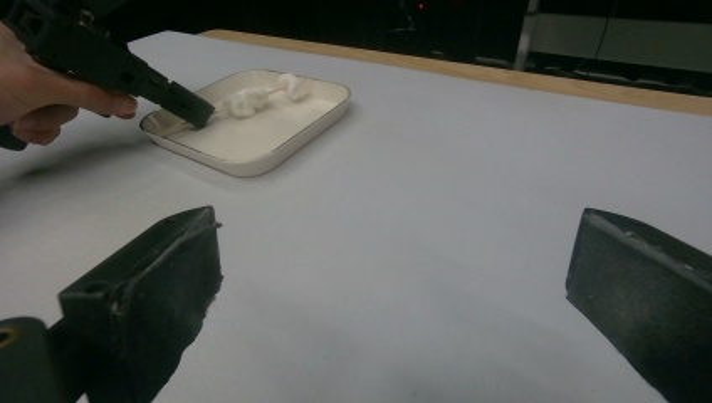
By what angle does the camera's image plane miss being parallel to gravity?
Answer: 40 degrees
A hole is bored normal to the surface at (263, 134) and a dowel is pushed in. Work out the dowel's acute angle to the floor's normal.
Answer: 1 degree
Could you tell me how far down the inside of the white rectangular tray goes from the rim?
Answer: 1.7 cm
